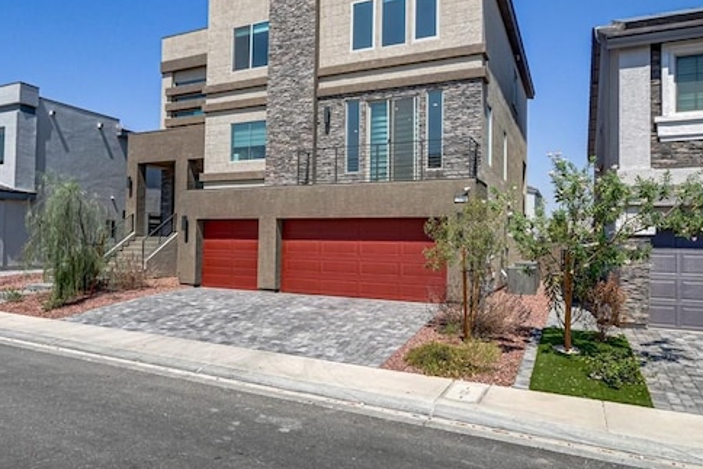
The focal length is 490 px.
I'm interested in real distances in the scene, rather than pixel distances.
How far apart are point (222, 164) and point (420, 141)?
833 centimetres

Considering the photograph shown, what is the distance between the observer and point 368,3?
17.3 meters

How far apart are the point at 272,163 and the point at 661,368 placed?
13266 mm

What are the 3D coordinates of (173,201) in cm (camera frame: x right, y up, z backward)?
(-892, 167, -2425)

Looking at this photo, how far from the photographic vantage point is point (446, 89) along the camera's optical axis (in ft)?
52.4

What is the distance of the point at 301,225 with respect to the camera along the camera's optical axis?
55.4ft

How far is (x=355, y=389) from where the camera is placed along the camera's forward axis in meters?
7.68

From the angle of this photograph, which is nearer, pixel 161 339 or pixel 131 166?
pixel 161 339

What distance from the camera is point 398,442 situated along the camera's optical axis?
234 inches

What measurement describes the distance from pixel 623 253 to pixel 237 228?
1262 centimetres

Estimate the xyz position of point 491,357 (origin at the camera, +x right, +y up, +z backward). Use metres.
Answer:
(2.56, -2.27, -9.28)

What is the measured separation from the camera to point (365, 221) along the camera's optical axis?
52.1ft

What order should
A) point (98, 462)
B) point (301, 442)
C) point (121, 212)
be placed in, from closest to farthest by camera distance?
point (98, 462)
point (301, 442)
point (121, 212)

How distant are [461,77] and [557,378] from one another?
405 inches

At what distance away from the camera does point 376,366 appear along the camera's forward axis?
9.03 metres

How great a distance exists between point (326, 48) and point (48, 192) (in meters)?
10.7

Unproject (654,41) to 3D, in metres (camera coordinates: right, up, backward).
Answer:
(7.13, 4.57, -12.15)

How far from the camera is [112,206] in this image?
28.9 meters

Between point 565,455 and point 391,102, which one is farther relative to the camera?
point 391,102

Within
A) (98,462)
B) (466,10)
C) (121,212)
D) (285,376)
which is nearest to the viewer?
(98,462)

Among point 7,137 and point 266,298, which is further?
point 7,137

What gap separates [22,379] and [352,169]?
11779 mm

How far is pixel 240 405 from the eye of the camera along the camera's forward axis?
22.8 feet
